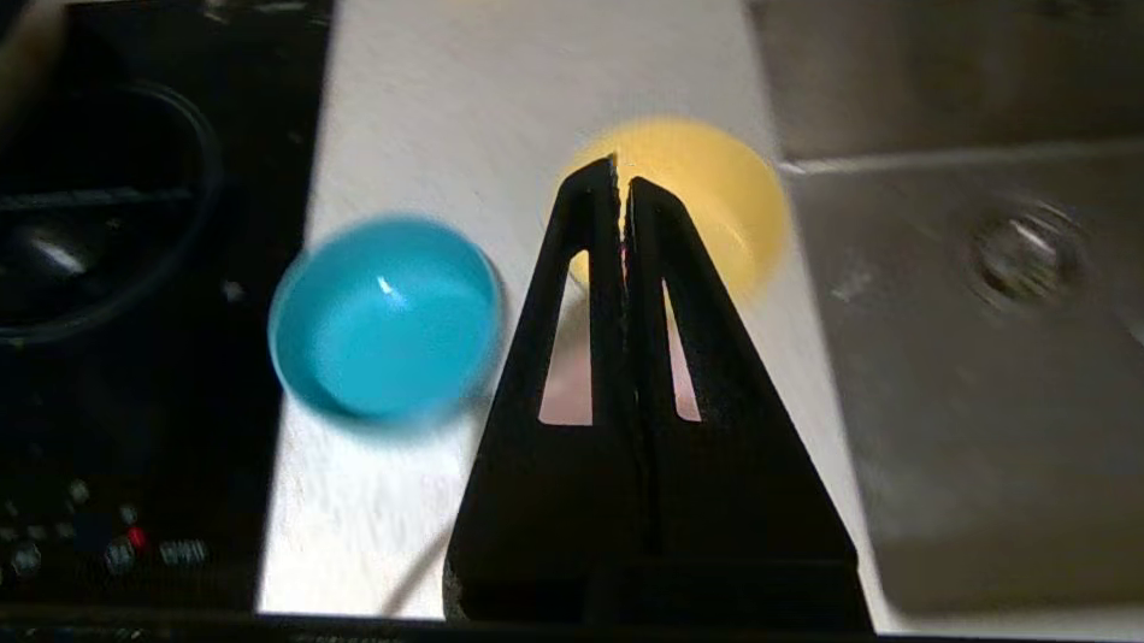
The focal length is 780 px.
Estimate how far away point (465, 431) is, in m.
0.394
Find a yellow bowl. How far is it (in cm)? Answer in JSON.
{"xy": [717, 192], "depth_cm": 44.4}
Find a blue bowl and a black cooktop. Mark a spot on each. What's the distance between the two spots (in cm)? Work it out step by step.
Blue bowl: pixel (385, 324), depth ≈ 41.1 cm
Black cooktop: pixel (68, 263), depth ≈ 44.6 cm
Gap in the image plane ≈ 19.3 cm
Depth gap = 44.6 − 41.1 = 3.5 cm
Distance = √(gap in the image plane² + depth gap²) = √(19.3² + 3.5²) = 19.6 cm
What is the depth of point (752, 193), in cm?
43.2
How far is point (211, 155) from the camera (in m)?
0.487
